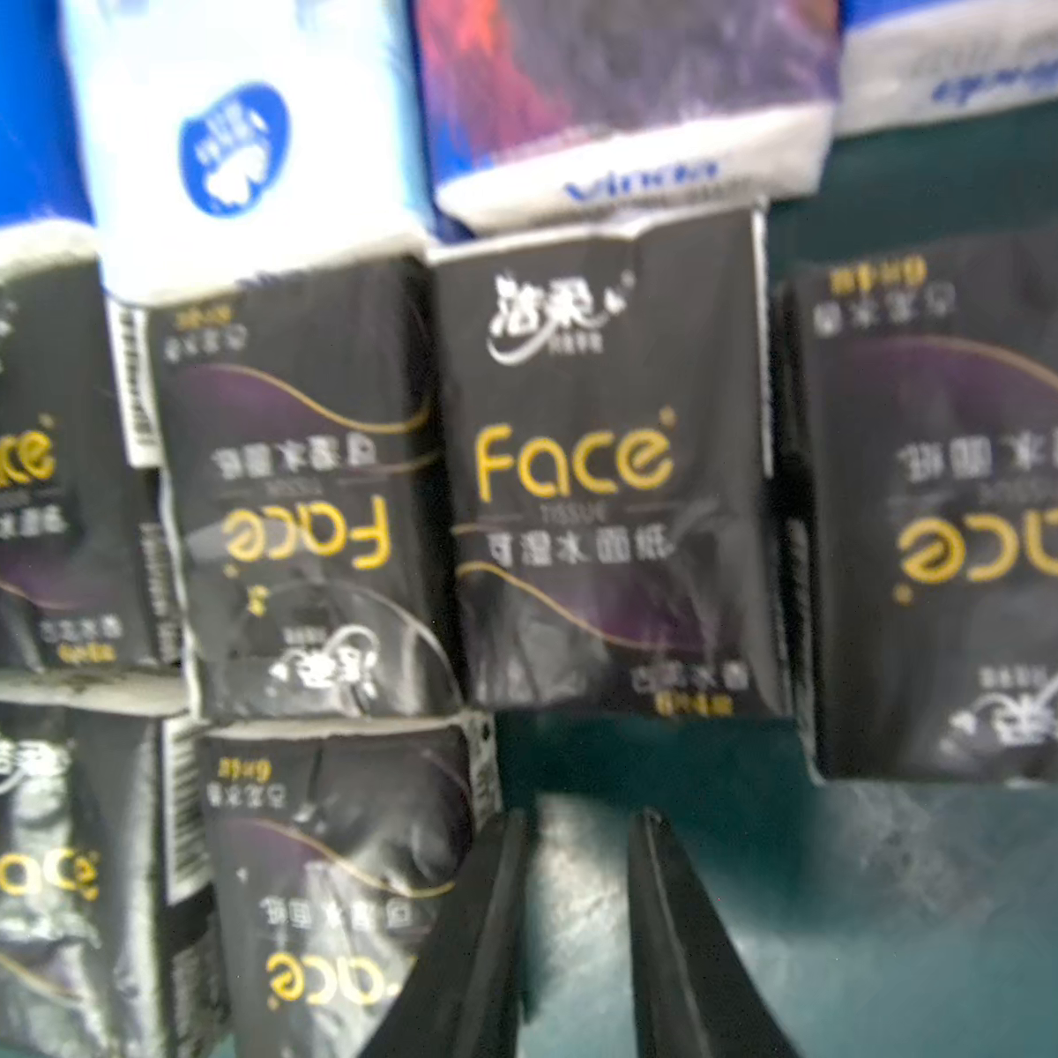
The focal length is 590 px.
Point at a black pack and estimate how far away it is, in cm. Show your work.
Position in the image: (599, 324)
Edge pixels: (451, 477), (770, 461)
Size in pixels = √((770 − 451)² + (477 − 461)²) = 319 px
Physical size ≈ 4.3 cm
Depth = focal length × physical size / size in pixels = 590 × 4.3 / 319 = 8.0 cm
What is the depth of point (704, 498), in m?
0.08
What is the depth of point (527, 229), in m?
0.09
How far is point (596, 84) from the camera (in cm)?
7.0
